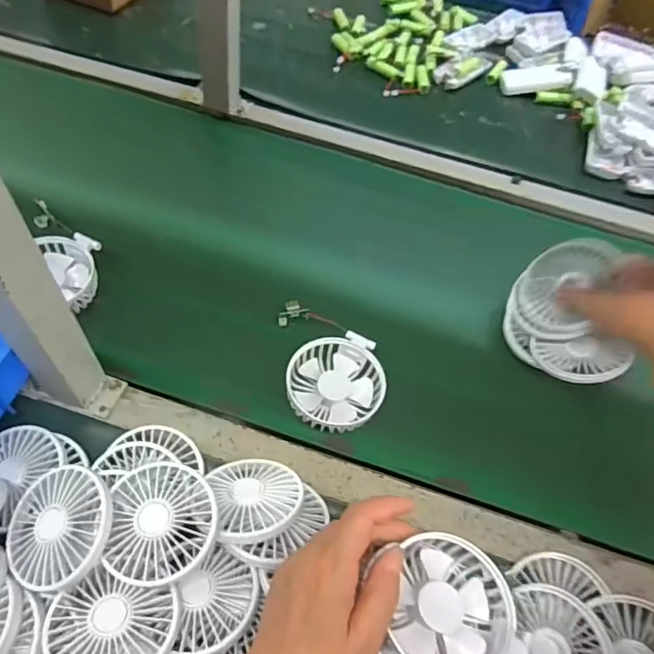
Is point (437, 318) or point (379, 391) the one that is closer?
point (379, 391)

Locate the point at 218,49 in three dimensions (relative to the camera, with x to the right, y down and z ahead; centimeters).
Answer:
(-13.0, -31.5, 62.6)

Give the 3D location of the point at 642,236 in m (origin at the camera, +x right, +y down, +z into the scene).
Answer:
(0.388, -0.106, 0.686)

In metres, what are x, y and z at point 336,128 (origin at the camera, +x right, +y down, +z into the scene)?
(0.009, -0.257, 0.720)

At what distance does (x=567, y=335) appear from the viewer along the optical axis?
517 millimetres

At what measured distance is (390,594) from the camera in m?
0.296

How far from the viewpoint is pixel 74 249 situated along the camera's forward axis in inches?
20.48

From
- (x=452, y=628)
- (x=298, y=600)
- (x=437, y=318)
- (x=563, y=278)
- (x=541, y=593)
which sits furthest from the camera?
(x=437, y=318)

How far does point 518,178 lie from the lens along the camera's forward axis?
2.276 feet

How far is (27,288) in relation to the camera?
32.4cm

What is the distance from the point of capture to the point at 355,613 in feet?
0.936

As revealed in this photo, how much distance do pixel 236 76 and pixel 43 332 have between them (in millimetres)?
465

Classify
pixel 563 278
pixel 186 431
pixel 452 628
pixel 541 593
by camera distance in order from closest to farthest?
pixel 452 628, pixel 541 593, pixel 186 431, pixel 563 278

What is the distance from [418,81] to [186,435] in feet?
1.990

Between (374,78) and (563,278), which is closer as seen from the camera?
(563,278)

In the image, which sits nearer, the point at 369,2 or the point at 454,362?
the point at 454,362

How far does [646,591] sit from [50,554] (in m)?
0.458

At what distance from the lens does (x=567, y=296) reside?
52.5 cm

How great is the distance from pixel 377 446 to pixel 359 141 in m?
0.422

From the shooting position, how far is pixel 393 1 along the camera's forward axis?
0.906 metres

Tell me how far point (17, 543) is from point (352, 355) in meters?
0.322

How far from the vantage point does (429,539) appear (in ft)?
1.126

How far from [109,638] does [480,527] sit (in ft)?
0.986
